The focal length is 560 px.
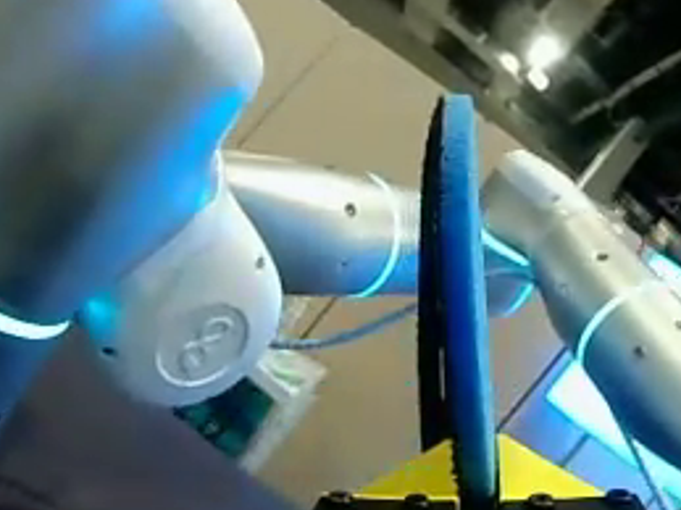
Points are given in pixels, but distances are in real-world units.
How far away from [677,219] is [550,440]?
26.512ft

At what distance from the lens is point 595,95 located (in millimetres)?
7827

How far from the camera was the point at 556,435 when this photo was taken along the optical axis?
1.878m

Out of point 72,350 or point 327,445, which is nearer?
point 72,350

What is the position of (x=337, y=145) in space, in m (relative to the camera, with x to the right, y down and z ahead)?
(-0.018, -0.439, 2.236)

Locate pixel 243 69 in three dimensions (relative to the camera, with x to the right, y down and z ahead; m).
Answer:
(-0.029, -0.051, 0.150)

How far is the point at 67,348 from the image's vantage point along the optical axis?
0.856m

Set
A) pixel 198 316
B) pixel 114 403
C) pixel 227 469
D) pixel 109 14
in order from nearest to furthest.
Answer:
1. pixel 109 14
2. pixel 198 316
3. pixel 114 403
4. pixel 227 469

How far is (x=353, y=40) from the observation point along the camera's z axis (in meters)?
2.304

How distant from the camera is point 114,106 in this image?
0.421 feet

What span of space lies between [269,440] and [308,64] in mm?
1518

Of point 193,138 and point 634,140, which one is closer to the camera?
point 193,138

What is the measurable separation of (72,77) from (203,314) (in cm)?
11.5

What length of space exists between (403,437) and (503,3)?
761.5 centimetres

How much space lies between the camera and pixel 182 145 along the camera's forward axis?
149mm

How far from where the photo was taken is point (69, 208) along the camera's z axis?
0.451 ft

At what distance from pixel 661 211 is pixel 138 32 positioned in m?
9.937

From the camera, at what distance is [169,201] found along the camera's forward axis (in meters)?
0.164

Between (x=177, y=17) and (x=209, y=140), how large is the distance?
0.137 ft

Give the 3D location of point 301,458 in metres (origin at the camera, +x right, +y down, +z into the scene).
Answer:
(-0.182, 0.782, 2.064)

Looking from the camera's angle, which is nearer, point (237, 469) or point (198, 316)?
point (198, 316)

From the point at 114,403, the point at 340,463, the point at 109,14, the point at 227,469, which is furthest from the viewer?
the point at 340,463

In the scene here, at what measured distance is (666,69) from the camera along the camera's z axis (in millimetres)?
6173
